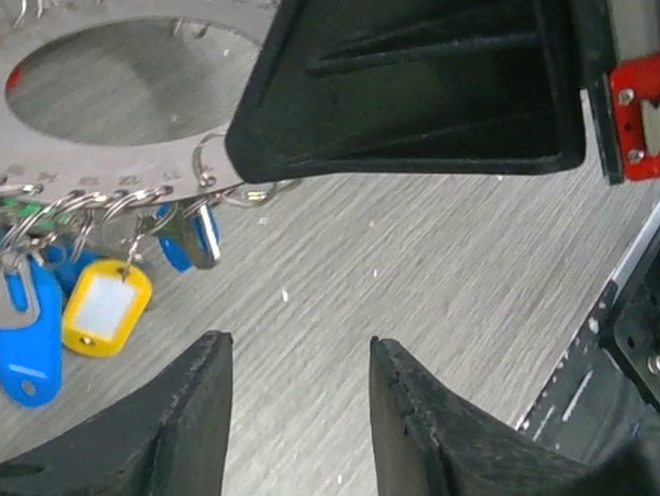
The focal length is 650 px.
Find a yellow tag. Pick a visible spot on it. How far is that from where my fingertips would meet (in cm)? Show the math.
Where the fingertips would meet: pixel (298, 350), depth: about 14.9 cm
Yellow tag: pixel (107, 304), depth: about 20.5 cm
Ahead = object depth - fingertip depth = 20.5 - 14.9 = 5.6 cm
Right of the fingertips: about -6.1 cm
Down from the fingertips: about -0.8 cm
Total distance = sqrt(ahead^2 + right^2 + down^2) = sqrt(5.6^2 + (-6.1)^2 + (-0.8)^2) = 8.3 cm
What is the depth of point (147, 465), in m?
0.076
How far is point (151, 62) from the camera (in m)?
0.270
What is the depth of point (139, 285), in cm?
21.1
